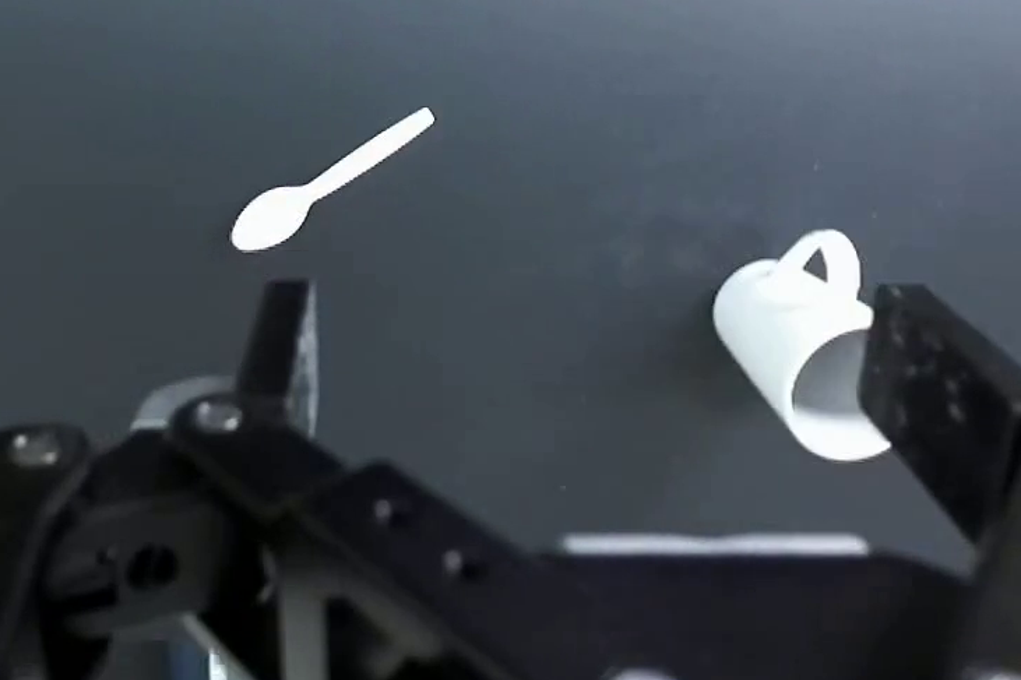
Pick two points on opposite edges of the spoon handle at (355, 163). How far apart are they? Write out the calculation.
Physical span ~ 9.4 cm
Opposite edges: (308, 195), (432, 112)
Span in the image = sqrt((432 - 308)**2 + (195 - 112)**2) = 149 px
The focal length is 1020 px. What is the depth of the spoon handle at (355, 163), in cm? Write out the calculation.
Depth = focal length * physical span / span in the image = 1020 * 9.4 / 149 = 64.3 cm
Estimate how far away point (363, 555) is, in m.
0.086
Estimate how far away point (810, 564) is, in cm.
9.6
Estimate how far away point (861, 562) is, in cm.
9.6
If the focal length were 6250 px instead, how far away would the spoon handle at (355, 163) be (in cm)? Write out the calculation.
Depth = focal length * physical span / span in the image = 6250 * 9.4 / 149 = 394.3 cm
